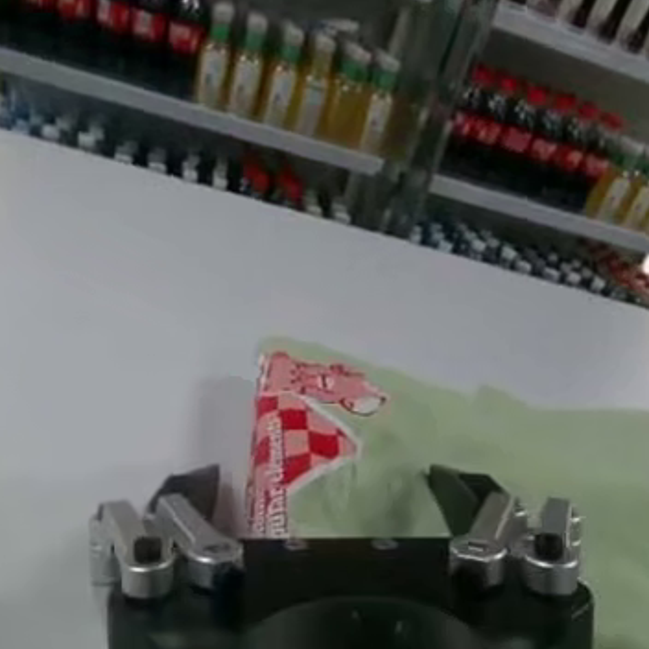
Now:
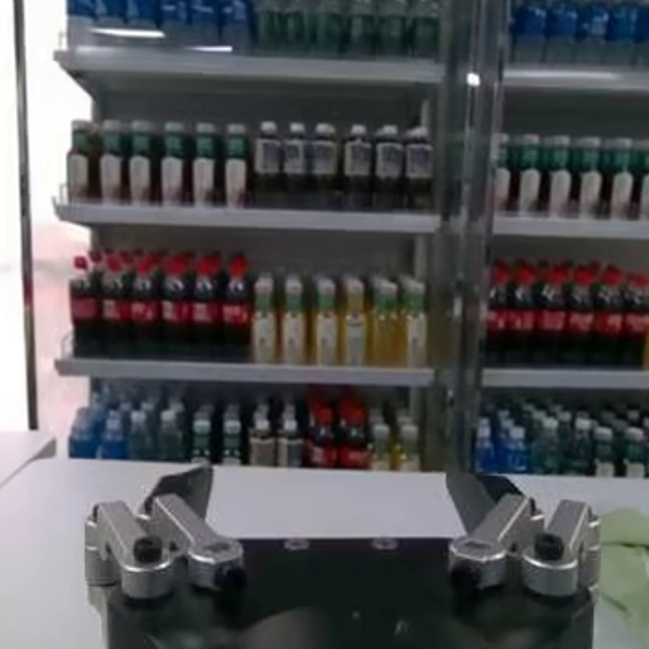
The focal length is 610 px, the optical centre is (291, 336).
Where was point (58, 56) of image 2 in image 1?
out of view
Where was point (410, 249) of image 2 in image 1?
[391, 22]
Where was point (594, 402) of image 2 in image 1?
[522, 237]
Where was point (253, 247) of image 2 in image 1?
out of view
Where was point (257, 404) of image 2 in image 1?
[187, 154]
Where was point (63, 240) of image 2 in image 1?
out of view
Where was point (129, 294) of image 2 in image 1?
out of view
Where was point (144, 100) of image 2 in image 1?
out of view
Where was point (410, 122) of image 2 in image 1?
out of view
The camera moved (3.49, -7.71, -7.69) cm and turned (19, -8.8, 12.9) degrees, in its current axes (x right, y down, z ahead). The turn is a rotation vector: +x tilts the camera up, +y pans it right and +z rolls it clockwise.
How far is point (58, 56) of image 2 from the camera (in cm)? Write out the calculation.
Match in image 1: out of view, so can't triangulate
Estimated depth ≈ 138.0 cm
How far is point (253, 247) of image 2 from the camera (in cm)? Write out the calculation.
Match in image 1: out of view, so can't triangulate
Estimated depth ≈ 172.0 cm
